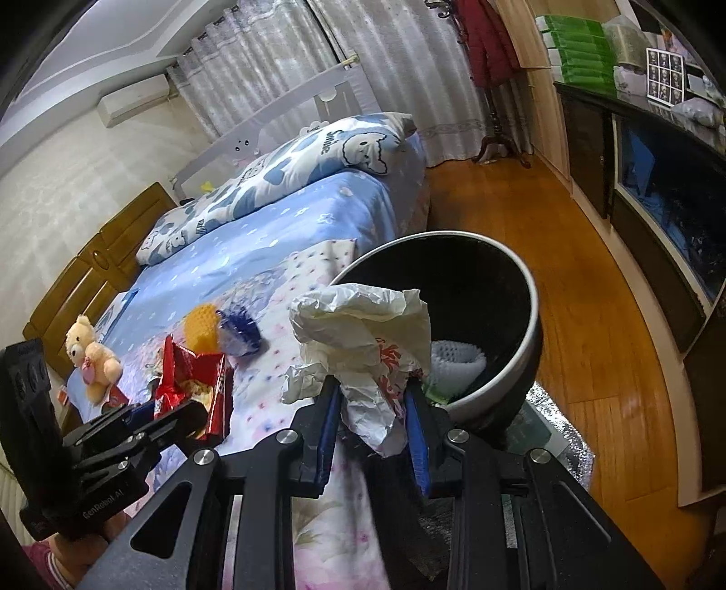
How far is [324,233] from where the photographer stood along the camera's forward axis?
1.869 feet

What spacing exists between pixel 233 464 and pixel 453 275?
0.277m

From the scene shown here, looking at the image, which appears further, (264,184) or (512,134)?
(512,134)

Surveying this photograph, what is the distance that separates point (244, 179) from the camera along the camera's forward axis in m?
1.240

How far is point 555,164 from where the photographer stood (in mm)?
1198

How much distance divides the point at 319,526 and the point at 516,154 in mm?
2170

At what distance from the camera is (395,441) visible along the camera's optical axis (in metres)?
0.105

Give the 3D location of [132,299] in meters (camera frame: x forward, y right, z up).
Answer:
(1.264, -1.462, 0.079)

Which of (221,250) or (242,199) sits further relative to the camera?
(242,199)

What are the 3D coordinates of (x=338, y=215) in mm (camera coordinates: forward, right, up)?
(622, -72, 224)

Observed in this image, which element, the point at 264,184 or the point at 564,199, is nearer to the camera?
the point at 264,184

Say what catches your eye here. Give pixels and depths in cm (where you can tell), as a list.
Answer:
- trash bin [522,363]: 15.8 cm
- teddy bear [91,359]
- cartoon-print duvet [291,168]: 88.7 cm
- crumpled white plastic bag [363,336]: 10.8 cm

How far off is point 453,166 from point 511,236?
1074 mm

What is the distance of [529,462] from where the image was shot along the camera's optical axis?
2.43 inches

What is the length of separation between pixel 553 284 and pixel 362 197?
725mm

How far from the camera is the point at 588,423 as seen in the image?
1.670ft

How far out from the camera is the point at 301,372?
11.6cm

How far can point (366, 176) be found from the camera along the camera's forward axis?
78.8 centimetres
